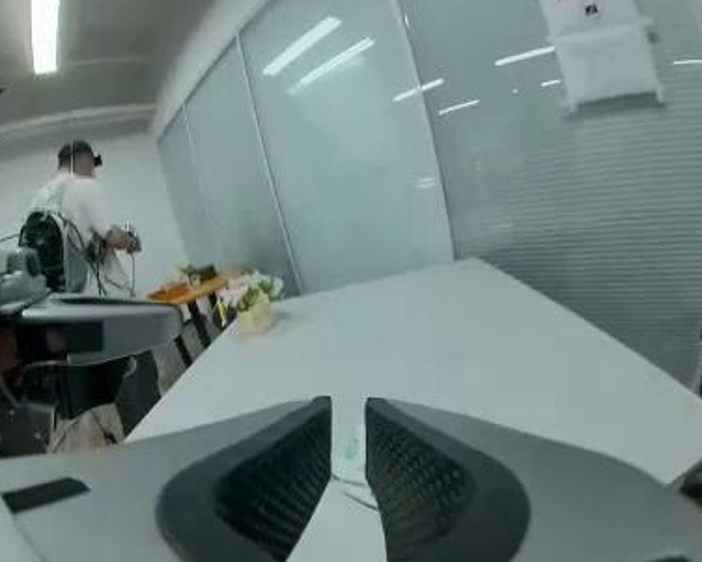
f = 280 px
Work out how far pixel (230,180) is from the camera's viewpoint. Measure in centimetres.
It's about 213.3 cm away.
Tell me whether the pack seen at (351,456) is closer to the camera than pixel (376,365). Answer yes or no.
Yes
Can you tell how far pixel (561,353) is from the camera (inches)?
It's roughly 17.8 in from the lens.
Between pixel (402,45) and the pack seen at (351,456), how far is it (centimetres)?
Around 139.3 cm.
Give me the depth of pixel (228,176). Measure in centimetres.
About 213.6 cm.
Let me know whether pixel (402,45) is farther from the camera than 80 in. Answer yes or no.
No
